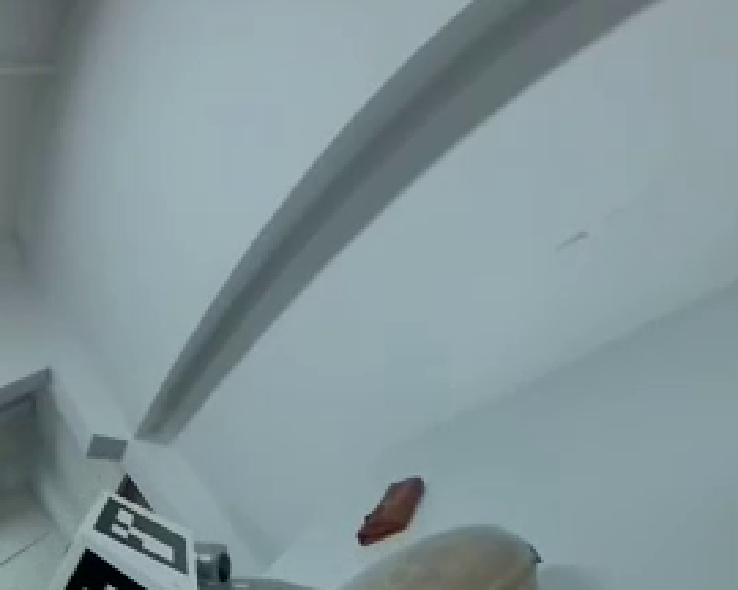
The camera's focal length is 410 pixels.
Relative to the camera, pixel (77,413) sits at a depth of 188.9 centimeters.
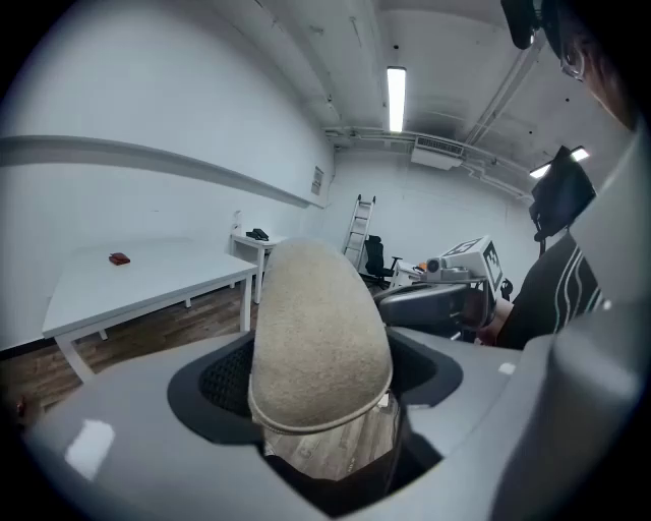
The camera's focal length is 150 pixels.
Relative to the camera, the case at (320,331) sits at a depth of 5.6 centimeters.
